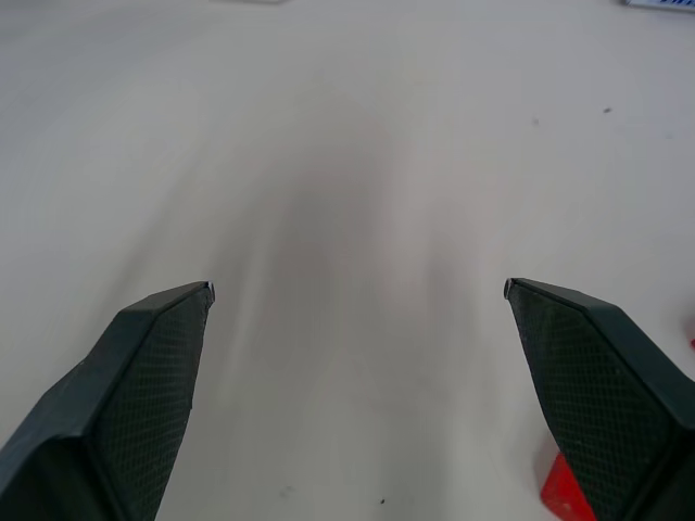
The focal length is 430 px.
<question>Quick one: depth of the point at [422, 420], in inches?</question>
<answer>5.2 in</answer>
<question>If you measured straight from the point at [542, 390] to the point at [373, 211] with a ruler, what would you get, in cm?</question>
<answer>11.5 cm</answer>
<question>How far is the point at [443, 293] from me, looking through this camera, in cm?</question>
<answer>16.2 cm</answer>
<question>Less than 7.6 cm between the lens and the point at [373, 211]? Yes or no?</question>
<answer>no</answer>
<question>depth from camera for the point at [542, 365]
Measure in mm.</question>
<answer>86 mm</answer>
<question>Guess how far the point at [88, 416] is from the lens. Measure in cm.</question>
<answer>5.5 cm</answer>
